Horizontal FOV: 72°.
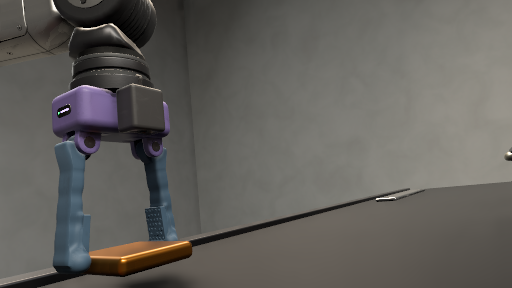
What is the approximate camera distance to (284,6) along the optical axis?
4665 millimetres

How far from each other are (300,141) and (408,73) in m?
1.443

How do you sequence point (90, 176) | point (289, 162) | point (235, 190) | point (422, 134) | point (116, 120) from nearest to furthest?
point (116, 120), point (422, 134), point (90, 176), point (289, 162), point (235, 190)

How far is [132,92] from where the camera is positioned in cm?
27.1

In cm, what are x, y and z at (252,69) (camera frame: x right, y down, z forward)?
(-4.8, -102.9, 488.8)

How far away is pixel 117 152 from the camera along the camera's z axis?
14.125 ft

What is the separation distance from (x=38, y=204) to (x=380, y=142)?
3.574 meters

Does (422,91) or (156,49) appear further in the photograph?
(156,49)

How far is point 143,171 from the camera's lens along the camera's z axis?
4.583m

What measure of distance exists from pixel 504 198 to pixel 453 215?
29.7cm

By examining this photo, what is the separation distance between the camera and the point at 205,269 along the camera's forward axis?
31.6 cm

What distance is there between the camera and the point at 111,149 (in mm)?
4243

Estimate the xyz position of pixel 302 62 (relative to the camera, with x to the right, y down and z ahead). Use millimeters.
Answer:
(587, -1029, 4469)

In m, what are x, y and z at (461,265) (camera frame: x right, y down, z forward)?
(0.140, 0.083, 0.241)

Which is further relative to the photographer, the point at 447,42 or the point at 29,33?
the point at 447,42

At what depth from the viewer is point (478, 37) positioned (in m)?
3.435

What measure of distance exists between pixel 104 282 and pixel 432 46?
4038mm

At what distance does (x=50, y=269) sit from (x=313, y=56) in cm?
432.2

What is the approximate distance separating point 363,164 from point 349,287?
3.930m

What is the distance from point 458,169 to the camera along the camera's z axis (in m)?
3.461

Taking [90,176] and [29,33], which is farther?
[90,176]

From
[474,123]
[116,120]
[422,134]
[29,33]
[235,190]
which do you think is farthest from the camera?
[235,190]

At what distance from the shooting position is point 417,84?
3.712 m
